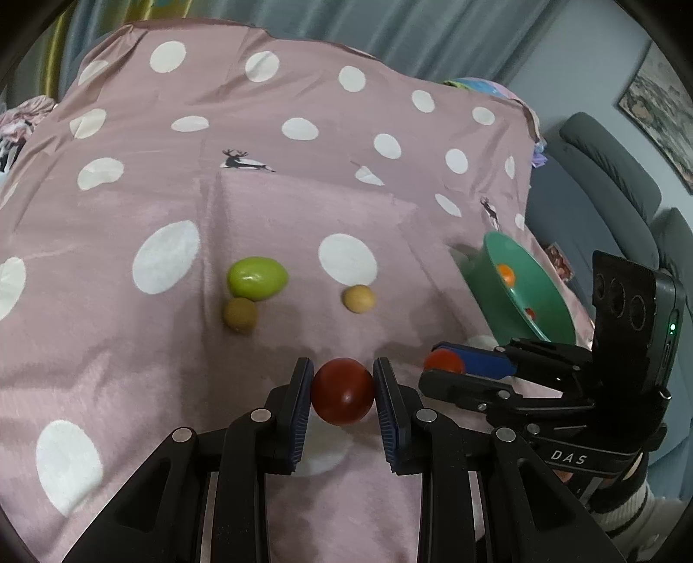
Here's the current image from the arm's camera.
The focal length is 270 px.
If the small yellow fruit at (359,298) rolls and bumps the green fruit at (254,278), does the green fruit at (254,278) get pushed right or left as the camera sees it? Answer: Left
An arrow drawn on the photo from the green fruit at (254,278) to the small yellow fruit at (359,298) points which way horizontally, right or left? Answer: Right
